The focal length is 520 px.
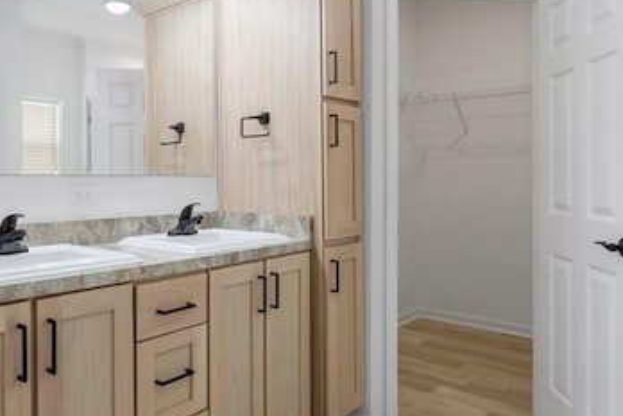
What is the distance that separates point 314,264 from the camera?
218 cm

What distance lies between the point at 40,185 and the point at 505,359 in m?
2.98

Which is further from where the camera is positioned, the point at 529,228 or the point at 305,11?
the point at 529,228

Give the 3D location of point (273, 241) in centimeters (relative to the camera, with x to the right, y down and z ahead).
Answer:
(-16, 13, 205)

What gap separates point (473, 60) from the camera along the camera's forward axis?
13.5ft

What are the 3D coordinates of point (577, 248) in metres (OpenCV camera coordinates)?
(1.02, 0.15, 2.24)

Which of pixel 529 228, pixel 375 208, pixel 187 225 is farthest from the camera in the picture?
pixel 529 228

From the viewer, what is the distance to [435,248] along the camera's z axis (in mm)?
4360

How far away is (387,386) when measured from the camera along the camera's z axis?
8.13ft

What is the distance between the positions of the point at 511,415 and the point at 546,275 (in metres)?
0.73

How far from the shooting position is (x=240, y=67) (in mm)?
2332

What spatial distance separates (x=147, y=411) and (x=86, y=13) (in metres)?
1.50

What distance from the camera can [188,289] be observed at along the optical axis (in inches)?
62.9

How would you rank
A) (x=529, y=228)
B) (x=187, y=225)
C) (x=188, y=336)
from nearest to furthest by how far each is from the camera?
(x=188, y=336), (x=187, y=225), (x=529, y=228)

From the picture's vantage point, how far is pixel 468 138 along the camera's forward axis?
164 inches

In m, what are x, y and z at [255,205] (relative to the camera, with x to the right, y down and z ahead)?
(-0.27, -0.01, 2.33)

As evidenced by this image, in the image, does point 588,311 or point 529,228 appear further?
point 529,228

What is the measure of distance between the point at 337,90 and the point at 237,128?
0.49m

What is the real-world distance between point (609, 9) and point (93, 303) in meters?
2.00

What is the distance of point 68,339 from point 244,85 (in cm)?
144

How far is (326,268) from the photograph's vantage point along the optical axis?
2180mm

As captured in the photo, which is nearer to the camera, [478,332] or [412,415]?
[412,415]

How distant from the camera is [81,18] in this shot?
1.90 meters
